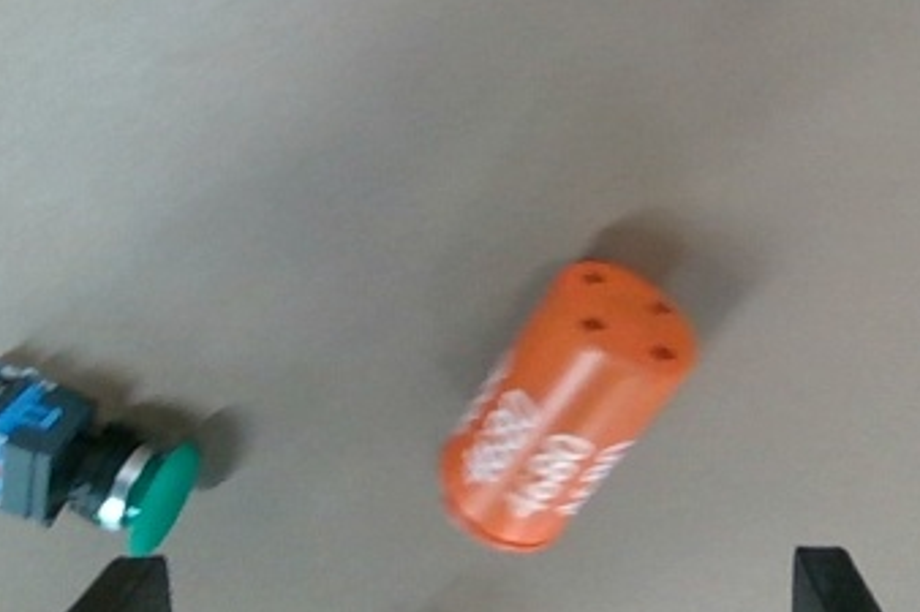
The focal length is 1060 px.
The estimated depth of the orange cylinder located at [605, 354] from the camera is 27.6 centimeters.
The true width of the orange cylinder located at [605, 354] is 4.1 centimeters.
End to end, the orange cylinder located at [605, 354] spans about 9.1 centimeters.
